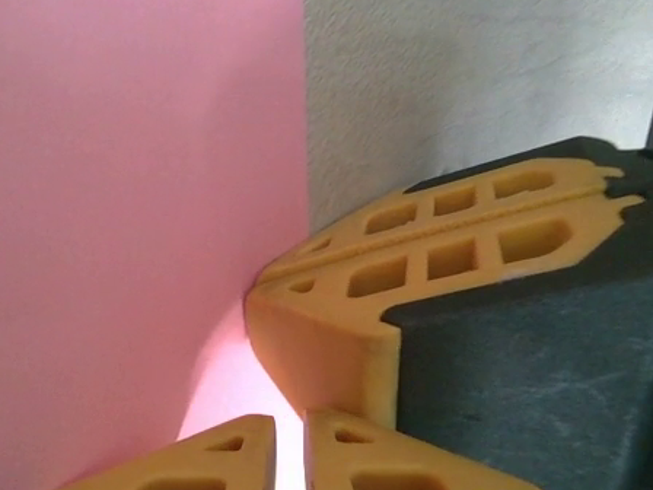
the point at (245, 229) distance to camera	4.0 inches
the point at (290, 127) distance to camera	3.9 inches
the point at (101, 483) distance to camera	2.6 inches
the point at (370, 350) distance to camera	3.1 inches
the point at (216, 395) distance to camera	4.5 inches
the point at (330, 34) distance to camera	3.8 inches
